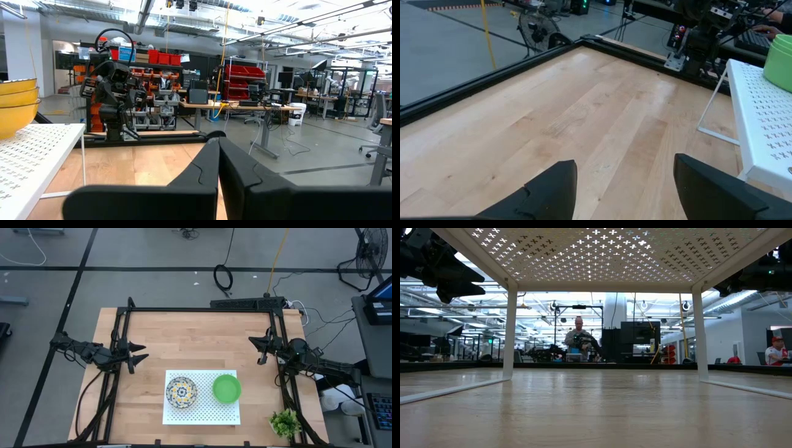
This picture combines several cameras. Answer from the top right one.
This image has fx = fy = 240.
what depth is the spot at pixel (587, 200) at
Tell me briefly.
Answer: Depth: 30.8 centimetres.
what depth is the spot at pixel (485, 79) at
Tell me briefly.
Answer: Depth: 48.9 centimetres.
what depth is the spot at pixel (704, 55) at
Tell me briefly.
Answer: Depth: 70.4 centimetres.
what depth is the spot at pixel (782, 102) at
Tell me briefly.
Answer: Depth: 29.6 centimetres.
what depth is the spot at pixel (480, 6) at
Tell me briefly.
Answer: Depth: 421.6 centimetres.
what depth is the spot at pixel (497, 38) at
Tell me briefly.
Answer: Depth: 314.7 centimetres.
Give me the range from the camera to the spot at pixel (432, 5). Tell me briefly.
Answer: About 371.7 centimetres.
